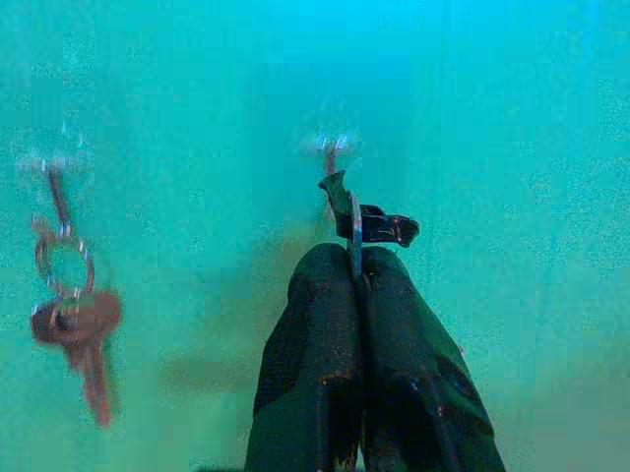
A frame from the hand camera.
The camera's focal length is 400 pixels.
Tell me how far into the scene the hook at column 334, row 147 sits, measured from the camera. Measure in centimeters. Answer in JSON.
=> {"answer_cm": 13.5}
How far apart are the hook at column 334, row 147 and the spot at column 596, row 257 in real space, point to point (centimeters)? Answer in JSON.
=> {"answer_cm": 11.1}
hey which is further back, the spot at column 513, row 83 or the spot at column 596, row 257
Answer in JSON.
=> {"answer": "spot at column 596, row 257"}
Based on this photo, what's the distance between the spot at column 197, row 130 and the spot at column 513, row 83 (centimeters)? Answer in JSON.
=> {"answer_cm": 10.6}
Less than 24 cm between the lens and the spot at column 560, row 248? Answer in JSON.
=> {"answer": true}
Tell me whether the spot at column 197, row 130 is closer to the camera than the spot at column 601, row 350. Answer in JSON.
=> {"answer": true}
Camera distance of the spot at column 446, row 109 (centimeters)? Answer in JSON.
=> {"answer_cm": 13.5}
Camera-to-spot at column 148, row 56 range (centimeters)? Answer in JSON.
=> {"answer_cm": 12.3}
